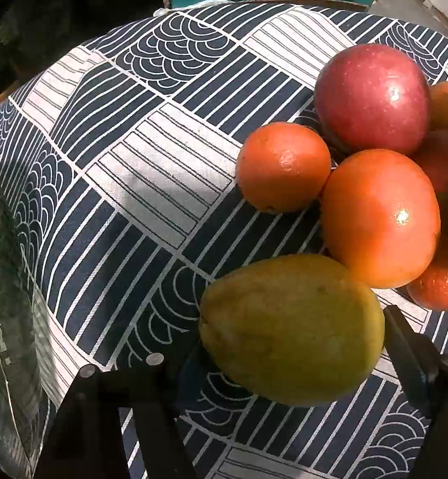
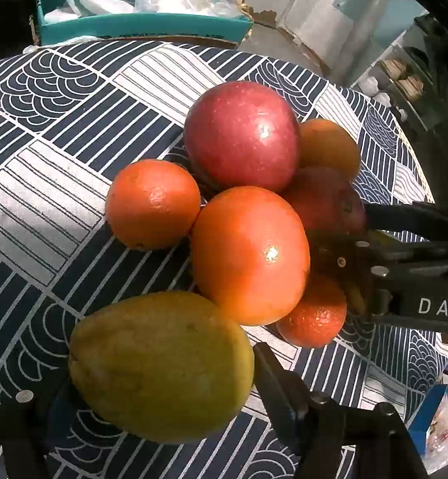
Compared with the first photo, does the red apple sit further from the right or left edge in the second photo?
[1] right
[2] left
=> 1
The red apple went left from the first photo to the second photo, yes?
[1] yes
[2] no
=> 1
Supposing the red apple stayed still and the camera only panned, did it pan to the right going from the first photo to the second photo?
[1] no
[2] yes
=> 2
